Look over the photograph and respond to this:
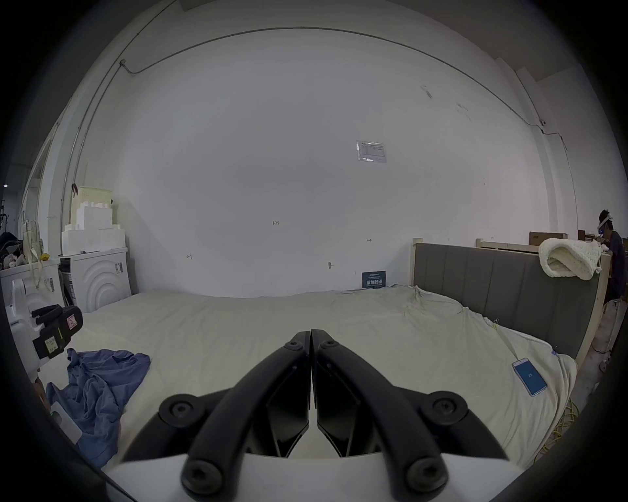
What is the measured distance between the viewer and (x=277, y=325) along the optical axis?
2.379ft

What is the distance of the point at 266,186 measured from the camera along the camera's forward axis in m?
1.117

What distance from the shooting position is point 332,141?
1129mm

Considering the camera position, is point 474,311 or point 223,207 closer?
point 474,311

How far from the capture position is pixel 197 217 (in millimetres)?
1088

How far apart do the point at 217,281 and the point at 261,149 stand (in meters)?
0.937

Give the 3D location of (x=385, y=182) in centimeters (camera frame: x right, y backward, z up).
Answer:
(50.0, -118.8, 48.2)

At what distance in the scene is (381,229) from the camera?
1213 millimetres

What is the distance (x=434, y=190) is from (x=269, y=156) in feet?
4.152

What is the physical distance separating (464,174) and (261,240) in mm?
1808

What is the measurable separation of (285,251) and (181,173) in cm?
96.1

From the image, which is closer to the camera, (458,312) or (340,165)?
(458,312)

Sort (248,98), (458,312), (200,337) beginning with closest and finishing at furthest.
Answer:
(200,337)
(458,312)
(248,98)

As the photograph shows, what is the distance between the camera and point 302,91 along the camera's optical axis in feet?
3.489

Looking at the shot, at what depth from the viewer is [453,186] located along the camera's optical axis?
1232 millimetres

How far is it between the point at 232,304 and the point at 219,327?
30.1 cm

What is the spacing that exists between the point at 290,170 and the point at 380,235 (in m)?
0.741

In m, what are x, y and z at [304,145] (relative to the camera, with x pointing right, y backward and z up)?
(-0.070, -1.114, 0.711)

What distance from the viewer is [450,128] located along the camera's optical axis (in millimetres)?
1181

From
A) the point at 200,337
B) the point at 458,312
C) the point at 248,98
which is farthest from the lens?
the point at 248,98

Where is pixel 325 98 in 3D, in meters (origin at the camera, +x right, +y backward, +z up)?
(0.086, -1.087, 1.153)

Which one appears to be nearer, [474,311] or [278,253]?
[474,311]

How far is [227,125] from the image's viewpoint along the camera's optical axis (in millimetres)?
1037
